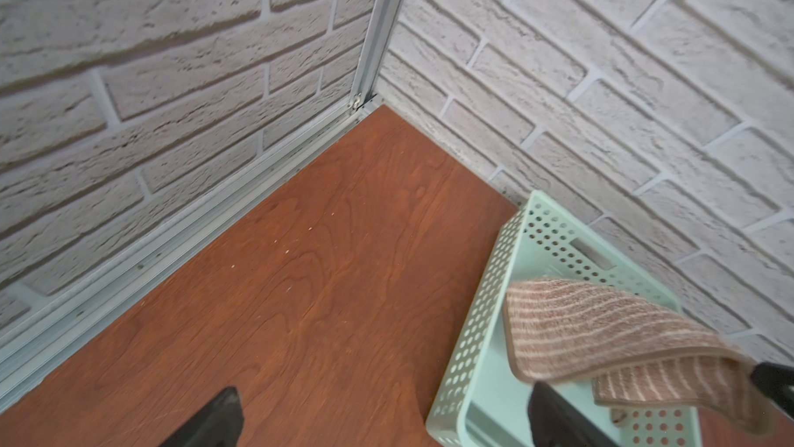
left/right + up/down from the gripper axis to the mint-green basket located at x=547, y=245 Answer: 25.2 centimetres right / 14.9 centimetres down
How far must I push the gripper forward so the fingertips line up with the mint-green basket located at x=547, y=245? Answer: Around 33.8 centimetres
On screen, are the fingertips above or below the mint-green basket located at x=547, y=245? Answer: Below
